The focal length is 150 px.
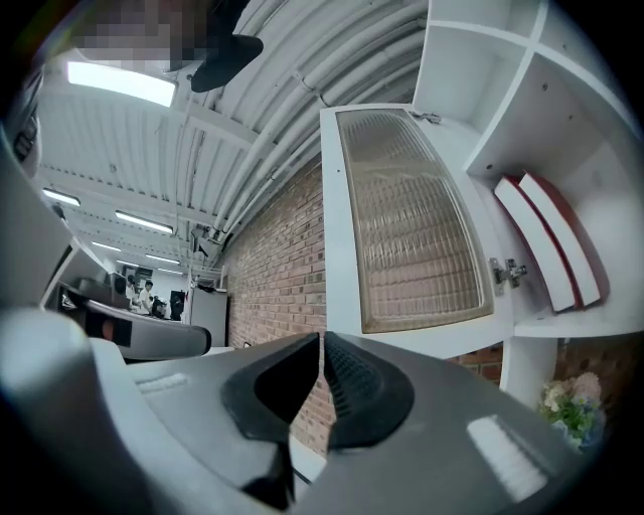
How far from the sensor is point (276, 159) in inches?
45.41

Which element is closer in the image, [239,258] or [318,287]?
[318,287]

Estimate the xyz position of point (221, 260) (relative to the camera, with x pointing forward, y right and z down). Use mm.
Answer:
(3327, -2431, 93)

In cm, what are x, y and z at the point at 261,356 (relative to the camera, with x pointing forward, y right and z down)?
(6.5, -3.0, 5.0)

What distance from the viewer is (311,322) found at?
2.629ft

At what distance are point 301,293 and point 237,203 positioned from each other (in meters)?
1.498

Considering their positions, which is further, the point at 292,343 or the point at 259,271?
the point at 259,271

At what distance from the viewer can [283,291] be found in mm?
1064

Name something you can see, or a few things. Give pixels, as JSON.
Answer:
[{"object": "white cabinet door", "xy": [413, 221]}]

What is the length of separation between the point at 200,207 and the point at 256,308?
7.508ft

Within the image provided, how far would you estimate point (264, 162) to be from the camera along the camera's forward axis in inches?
47.92

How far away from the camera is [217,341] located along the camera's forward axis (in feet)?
5.912

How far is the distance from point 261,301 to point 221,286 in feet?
5.552

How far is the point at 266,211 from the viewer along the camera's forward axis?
1707 mm

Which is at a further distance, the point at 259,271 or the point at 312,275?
the point at 259,271

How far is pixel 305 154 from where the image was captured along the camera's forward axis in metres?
1.193

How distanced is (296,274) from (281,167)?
3.240 ft

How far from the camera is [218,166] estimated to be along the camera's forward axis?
1.550 meters
